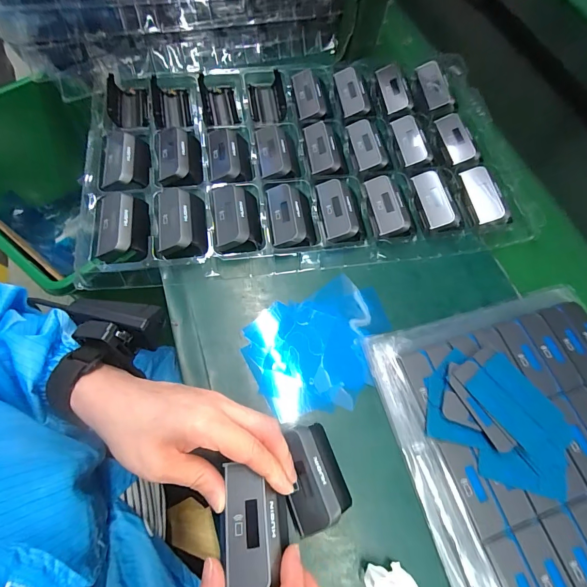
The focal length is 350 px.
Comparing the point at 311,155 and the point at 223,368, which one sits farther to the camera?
the point at 311,155

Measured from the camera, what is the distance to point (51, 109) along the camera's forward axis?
742 mm

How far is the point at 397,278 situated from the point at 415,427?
0.152m

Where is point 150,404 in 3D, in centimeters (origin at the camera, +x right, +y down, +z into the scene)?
(-9.4, 7.3, 23.2)

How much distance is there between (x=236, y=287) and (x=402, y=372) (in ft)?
0.597

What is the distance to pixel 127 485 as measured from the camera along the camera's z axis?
1.221ft

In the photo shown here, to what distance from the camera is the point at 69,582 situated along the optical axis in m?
0.191

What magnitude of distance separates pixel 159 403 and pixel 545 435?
31.3 centimetres

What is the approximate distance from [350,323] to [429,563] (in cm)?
20.4

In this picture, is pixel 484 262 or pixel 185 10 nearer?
pixel 484 262

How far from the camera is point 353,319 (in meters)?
0.353

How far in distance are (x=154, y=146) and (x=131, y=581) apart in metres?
0.459

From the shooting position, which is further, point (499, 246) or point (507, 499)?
point (499, 246)

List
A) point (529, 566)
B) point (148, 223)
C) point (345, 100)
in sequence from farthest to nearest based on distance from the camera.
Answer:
point (345, 100) → point (148, 223) → point (529, 566)

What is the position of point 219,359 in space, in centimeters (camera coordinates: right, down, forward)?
(-6.9, 6.1, 33.1)

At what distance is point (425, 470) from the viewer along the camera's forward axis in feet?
0.969

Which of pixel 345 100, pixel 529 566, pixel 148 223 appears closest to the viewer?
pixel 529 566

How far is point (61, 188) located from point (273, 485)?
0.941 meters

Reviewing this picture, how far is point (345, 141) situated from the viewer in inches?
17.74

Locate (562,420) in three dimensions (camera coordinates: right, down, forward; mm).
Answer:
(235, 111, 309)

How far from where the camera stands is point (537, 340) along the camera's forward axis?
1.124 feet

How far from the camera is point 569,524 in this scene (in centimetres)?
27.8

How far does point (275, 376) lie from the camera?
329 mm
